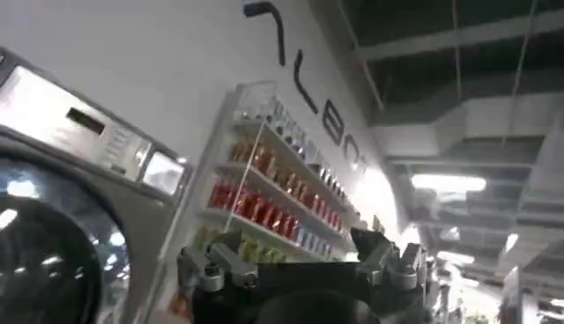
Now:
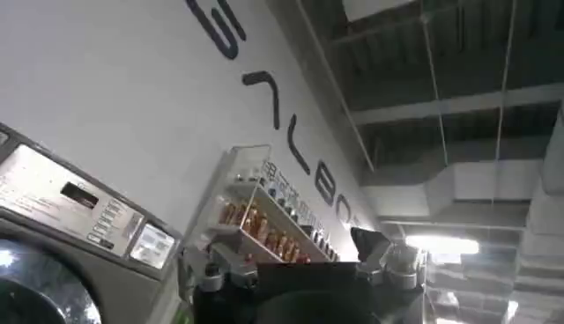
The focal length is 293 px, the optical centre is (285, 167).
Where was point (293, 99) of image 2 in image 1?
[299, 32]
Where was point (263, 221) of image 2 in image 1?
[271, 159]
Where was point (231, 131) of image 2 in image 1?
[235, 68]
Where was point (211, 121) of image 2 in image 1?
[214, 57]
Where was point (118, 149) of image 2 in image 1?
[121, 87]
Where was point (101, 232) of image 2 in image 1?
[112, 158]
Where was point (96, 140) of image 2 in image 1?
[97, 78]
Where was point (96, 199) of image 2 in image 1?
[102, 125]
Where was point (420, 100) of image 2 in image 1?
[437, 30]
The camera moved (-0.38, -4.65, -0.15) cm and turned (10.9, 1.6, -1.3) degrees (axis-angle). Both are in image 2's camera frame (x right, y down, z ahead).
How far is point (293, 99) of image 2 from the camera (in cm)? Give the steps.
Match in image 1: (299, 32)
Lens distortion: small
Without the rotation = (299, 32) rotated by (-10.9, -1.6, 1.3) degrees = (292, 95)
Parallax in y = 95 − 99 = -4 px, too small to triangulate
Depth by eye ≈ 324.2 cm
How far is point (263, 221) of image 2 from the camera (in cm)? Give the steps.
Match in image 1: (271, 159)
Lens distortion: small
Without the rotation = (271, 159) rotated by (-10.9, -1.6, 1.3) degrees = (262, 215)
Parallax in y = 215 − 221 = -6 px, too small to triangulate
Depth by eye ≈ 211.0 cm
